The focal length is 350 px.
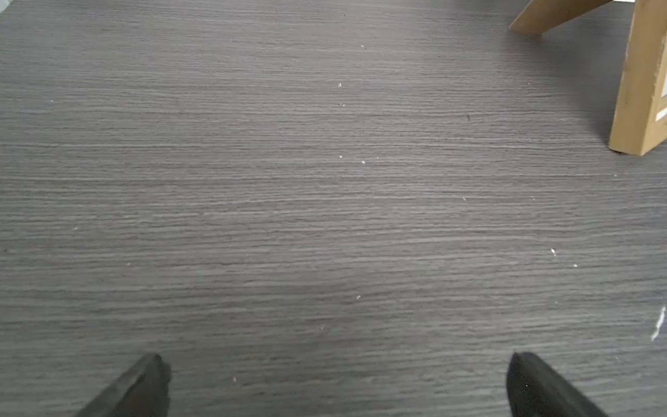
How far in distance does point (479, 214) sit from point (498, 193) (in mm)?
21

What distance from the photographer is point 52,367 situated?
142 mm

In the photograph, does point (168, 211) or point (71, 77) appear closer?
point (168, 211)

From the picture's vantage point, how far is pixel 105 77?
9.29 inches

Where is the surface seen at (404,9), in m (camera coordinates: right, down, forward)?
(0.070, -0.184, 0.332)

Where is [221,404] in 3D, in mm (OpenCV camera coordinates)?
(-43, 69, 141)

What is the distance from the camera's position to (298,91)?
0.25 metres

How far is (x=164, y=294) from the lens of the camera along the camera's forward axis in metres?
0.16

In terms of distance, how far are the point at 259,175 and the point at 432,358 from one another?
0.12 m

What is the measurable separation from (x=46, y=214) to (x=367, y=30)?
0.26 meters

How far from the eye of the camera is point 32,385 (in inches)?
5.44

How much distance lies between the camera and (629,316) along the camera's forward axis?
180 mm

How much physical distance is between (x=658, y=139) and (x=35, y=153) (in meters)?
0.39

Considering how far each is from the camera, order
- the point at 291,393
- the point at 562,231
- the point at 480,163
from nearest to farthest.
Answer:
the point at 291,393 < the point at 562,231 < the point at 480,163

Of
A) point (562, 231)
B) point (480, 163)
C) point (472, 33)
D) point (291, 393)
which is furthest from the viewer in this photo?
point (472, 33)

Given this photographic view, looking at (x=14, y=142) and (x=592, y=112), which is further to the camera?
(x=592, y=112)

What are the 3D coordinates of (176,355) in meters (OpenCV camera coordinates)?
(-0.064, 0.056, 0.149)

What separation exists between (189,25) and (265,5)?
74 millimetres

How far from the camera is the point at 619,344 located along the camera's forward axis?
0.17 meters

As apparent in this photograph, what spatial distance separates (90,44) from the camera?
255mm

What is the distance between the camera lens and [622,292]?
187 millimetres

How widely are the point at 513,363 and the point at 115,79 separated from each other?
271mm

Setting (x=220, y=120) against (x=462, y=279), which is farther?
(x=220, y=120)
